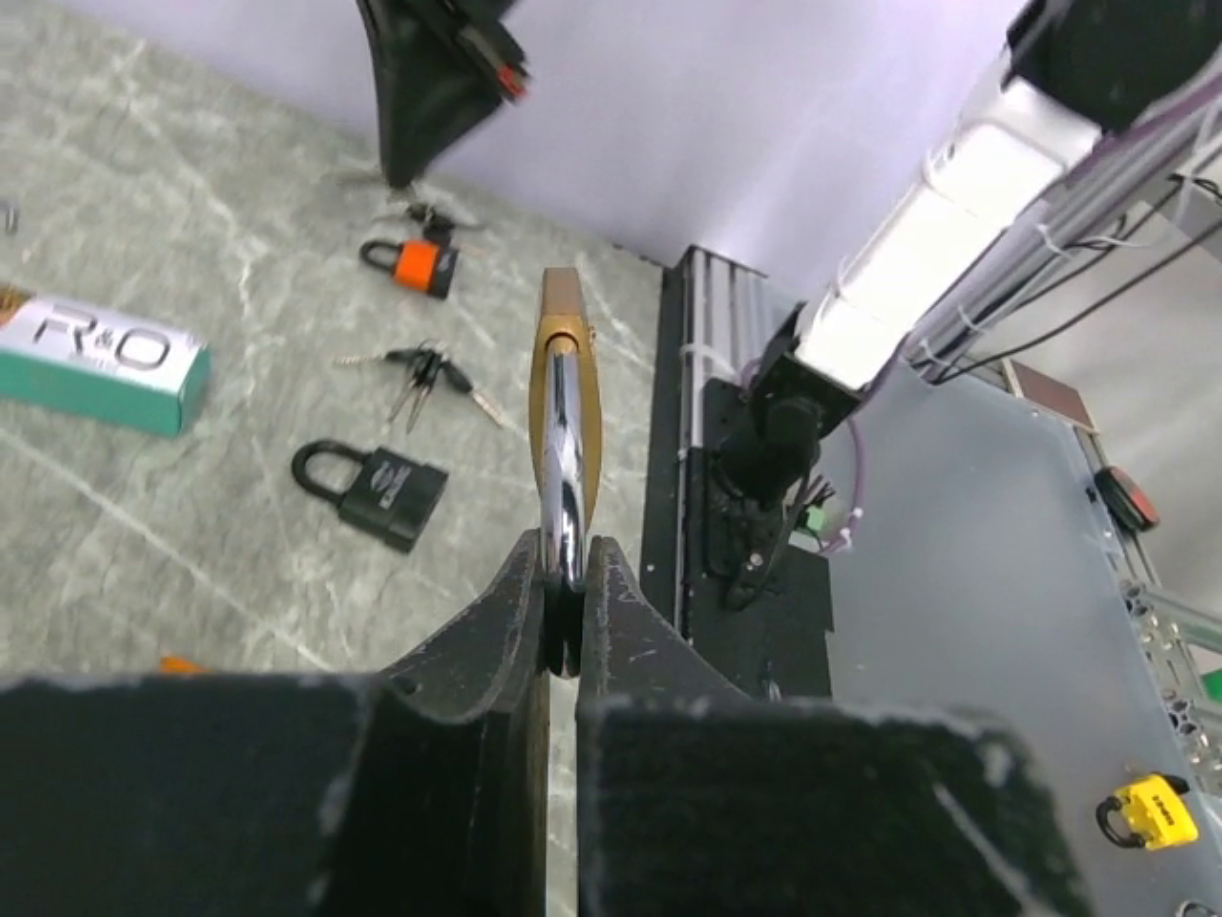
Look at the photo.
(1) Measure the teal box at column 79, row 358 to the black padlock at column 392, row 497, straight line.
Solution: 17.9 centimeters
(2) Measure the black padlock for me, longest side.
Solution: 9.1 centimeters
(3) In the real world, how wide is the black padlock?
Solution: 5.0 centimeters
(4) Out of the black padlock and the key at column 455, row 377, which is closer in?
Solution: The black padlock
